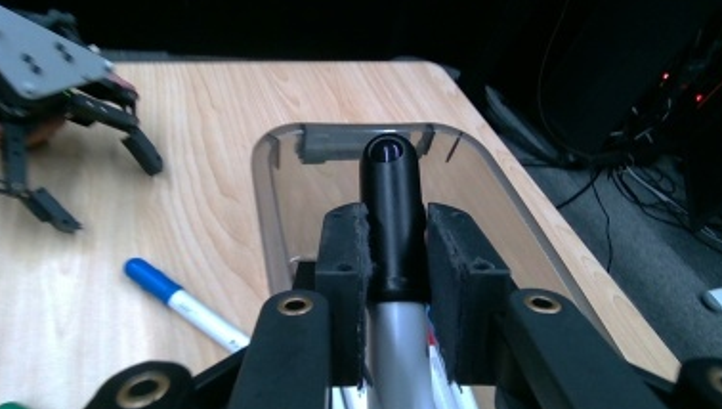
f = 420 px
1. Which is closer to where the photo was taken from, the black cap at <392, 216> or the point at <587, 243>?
the black cap at <392, 216>
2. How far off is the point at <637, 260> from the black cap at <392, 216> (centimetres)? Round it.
159 cm
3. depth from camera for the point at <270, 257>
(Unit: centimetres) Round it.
20 cm
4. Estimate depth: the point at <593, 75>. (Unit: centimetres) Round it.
141 cm
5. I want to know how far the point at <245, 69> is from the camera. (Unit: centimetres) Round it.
50 cm
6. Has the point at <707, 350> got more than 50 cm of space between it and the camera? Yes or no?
yes
